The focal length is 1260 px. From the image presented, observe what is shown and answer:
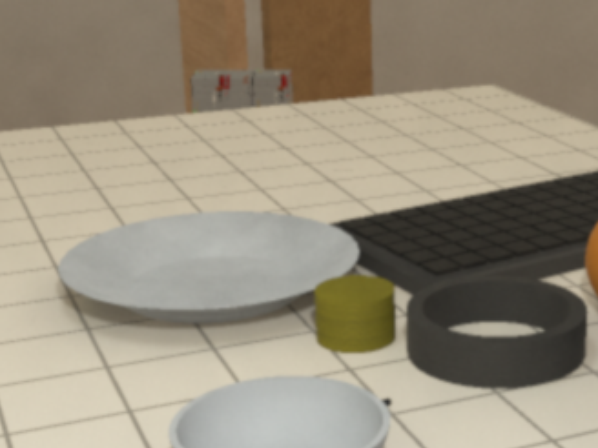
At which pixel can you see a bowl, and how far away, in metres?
(279, 439), 0.541 metres

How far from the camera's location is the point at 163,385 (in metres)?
0.61

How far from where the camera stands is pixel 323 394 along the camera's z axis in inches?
21.44

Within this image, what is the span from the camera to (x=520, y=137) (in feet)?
3.46

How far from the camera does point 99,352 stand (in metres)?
0.66

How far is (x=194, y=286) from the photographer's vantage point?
2.395ft
